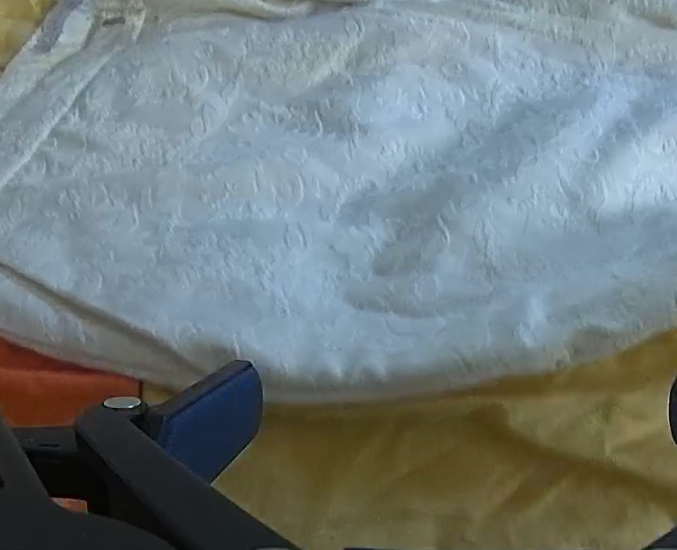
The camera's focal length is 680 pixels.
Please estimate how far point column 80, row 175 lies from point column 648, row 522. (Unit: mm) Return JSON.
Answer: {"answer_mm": 237}
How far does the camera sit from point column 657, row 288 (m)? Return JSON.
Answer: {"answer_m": 0.172}
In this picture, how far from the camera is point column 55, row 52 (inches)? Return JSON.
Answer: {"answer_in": 12.9}
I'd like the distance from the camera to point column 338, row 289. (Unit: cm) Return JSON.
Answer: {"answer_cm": 21.7}
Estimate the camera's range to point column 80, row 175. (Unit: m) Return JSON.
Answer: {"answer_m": 0.259}
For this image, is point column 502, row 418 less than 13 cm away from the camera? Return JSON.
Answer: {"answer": false}
